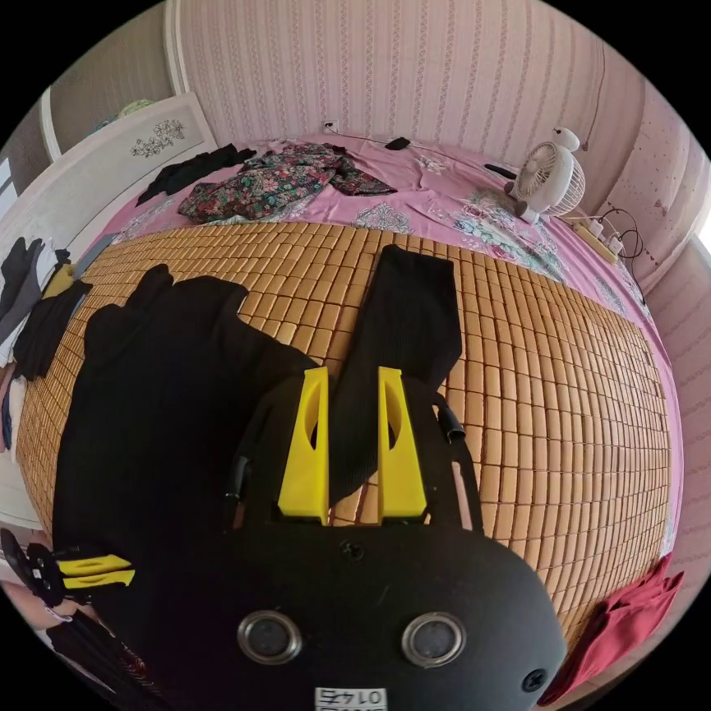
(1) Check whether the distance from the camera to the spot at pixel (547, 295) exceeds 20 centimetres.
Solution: Yes
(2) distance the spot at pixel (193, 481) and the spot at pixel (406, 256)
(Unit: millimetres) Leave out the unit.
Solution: 403
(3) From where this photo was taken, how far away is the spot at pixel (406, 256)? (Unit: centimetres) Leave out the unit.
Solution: 33
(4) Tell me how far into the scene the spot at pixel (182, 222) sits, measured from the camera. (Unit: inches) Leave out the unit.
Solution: 20
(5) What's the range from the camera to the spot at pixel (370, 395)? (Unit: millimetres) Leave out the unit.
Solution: 223
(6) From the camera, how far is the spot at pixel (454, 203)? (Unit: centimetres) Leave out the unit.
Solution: 46
